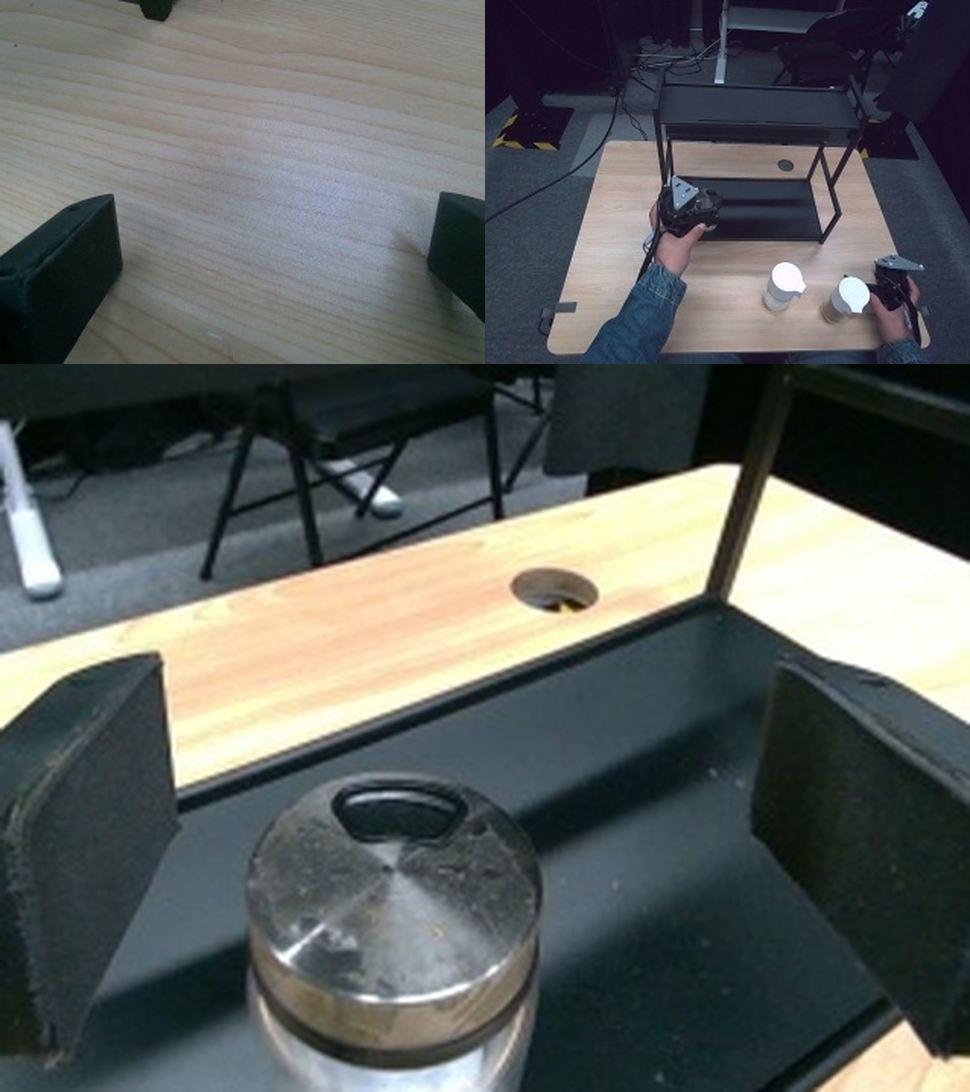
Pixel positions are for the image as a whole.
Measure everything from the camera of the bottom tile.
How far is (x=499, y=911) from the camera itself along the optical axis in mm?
142

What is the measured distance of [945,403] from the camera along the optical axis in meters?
0.32

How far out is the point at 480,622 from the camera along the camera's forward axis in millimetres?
437

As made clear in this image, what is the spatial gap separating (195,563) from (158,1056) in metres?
1.60

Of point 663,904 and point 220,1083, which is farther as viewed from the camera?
point 663,904

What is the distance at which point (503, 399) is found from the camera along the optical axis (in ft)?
7.99

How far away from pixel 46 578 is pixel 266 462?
2.302ft

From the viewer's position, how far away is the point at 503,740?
0.34 meters

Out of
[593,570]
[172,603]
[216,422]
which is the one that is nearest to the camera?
[593,570]

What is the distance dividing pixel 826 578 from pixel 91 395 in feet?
1.43

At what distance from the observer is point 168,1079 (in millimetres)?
218

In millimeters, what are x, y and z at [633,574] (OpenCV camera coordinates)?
(87, -93, 491)

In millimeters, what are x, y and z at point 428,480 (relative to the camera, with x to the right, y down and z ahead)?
(-144, -625, 2014)

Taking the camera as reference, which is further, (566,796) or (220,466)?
(220,466)

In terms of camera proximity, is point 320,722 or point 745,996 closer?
point 745,996

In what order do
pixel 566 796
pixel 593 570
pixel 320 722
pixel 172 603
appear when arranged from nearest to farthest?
pixel 566 796
pixel 320 722
pixel 593 570
pixel 172 603

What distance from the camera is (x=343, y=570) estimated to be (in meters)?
0.47

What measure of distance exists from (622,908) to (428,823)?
14.2 centimetres

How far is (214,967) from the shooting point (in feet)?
0.81

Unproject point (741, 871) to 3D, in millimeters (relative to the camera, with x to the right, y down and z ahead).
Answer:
(90, 50, 298)

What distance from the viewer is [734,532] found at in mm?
418

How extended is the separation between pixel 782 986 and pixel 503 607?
25.1 centimetres

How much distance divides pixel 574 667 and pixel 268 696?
0.473 ft
